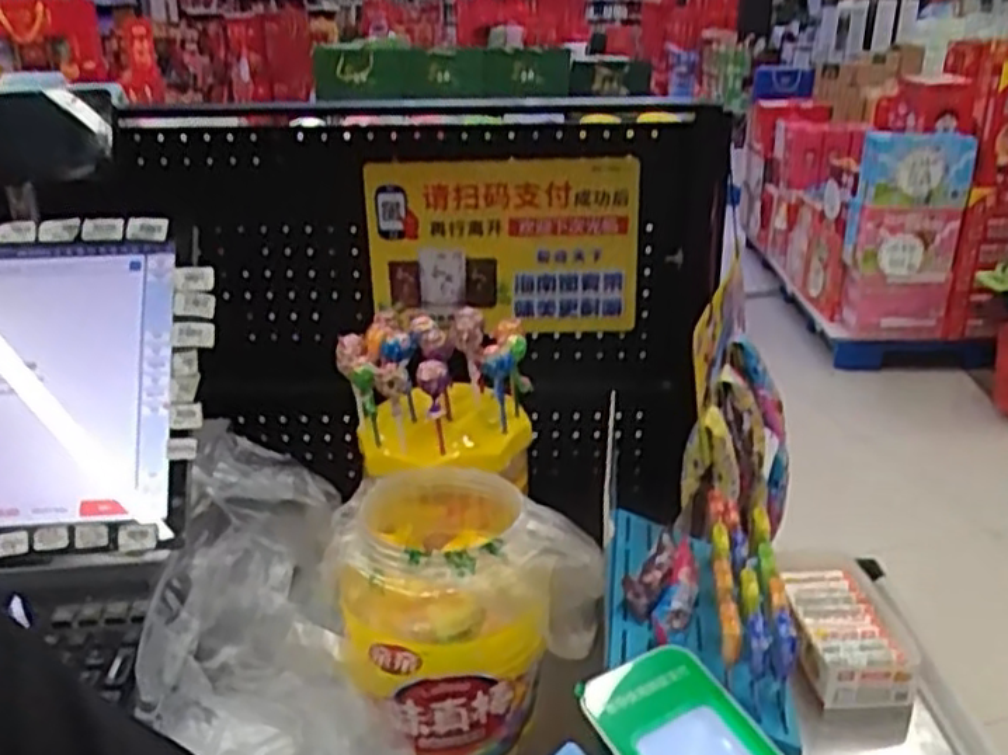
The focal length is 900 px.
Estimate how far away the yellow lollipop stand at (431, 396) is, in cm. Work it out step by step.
Opposite edges: (335, 352), (526, 352)
Actual size ≈ 16.0 cm
Size in the image = 526 - 335 = 191 px
Depth = focal length · actual size / size in the image = 900 · 16.0 / 191 = 75.4 cm
